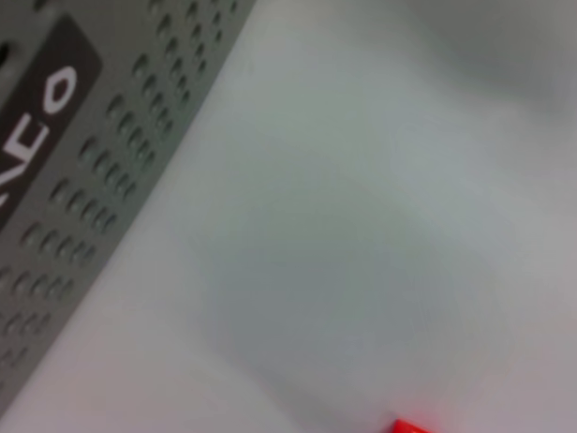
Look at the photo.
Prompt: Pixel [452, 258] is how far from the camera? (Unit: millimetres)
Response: Its depth is about 199 mm.

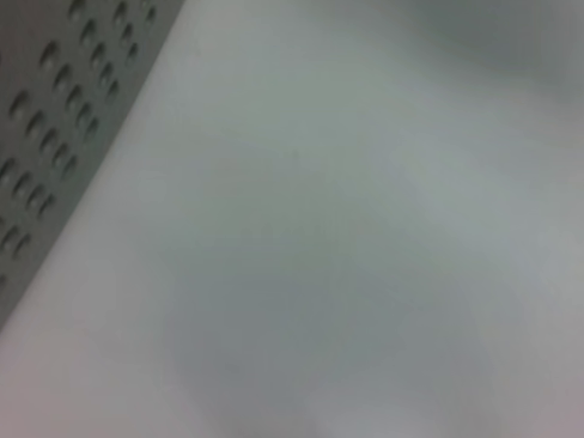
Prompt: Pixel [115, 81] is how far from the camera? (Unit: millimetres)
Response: Its depth is about 168 mm.

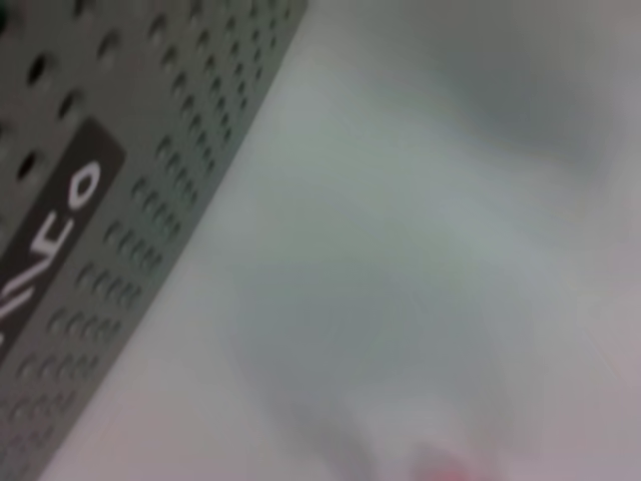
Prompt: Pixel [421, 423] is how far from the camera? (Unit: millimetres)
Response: Its depth is about 199 mm.

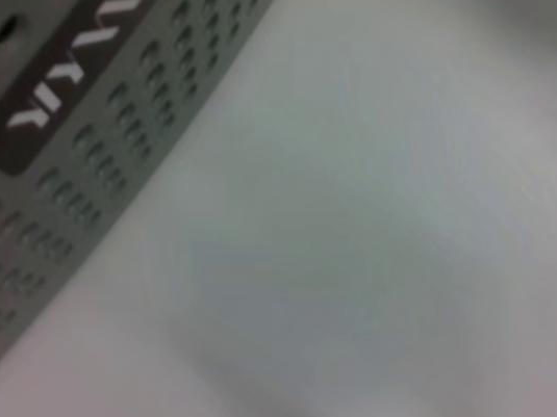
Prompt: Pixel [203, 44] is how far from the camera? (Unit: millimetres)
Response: Its depth is about 149 mm.

